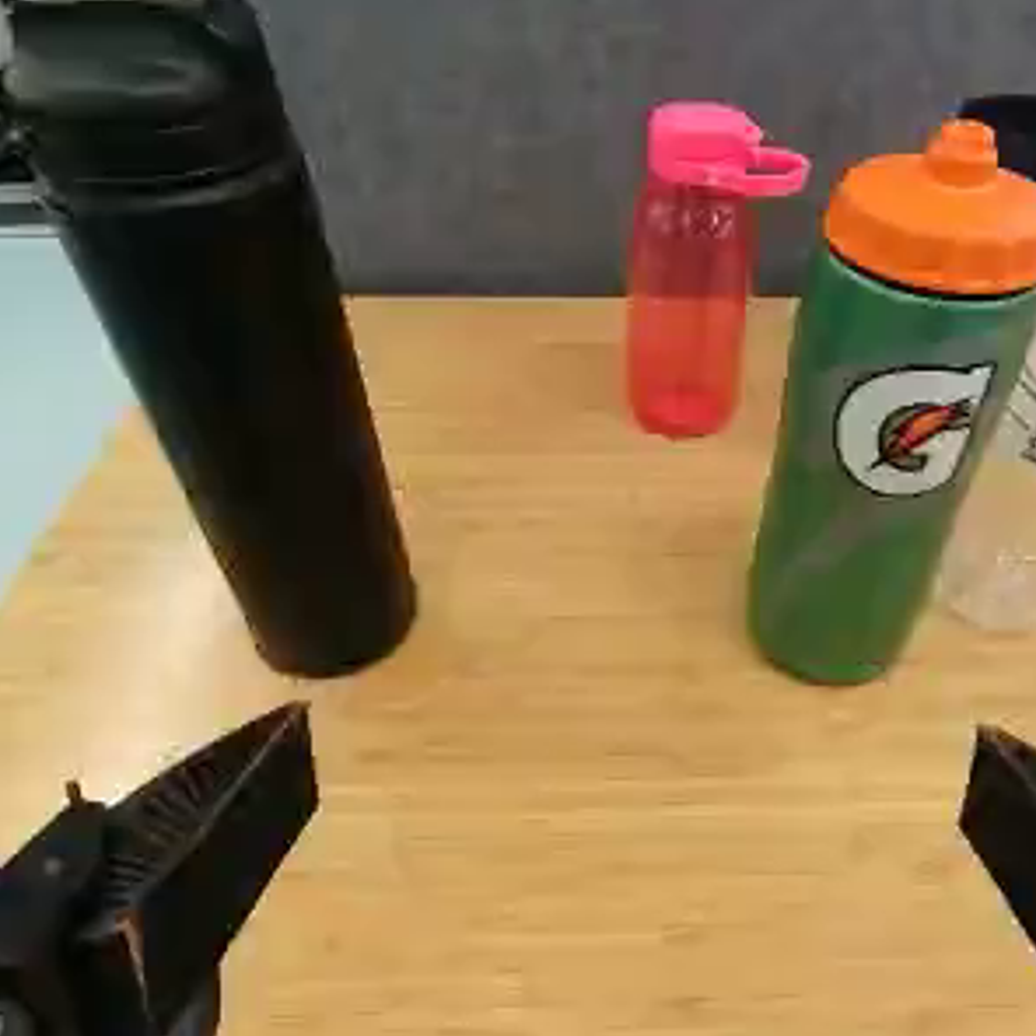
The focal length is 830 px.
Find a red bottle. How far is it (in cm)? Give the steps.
Location: (687, 313)
Opposite edges: (685, 440), (732, 111)
Size in pixels = √((732 − 685)² + (440 − 111)²) = 332 px
Actual size ≈ 17.0 cm
Distance = focal length × actual size ÷ size in pixels = 830 × 17.0 ÷ 332 = 42.5 cm
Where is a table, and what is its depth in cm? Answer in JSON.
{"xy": [642, 1006], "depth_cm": 26.0}
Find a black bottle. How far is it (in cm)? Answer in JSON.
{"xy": [229, 348], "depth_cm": 24.1}
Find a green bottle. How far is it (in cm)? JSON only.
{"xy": [862, 519], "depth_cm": 29.8}
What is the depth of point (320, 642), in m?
0.331
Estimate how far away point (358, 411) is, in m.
0.291
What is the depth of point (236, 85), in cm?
20.9
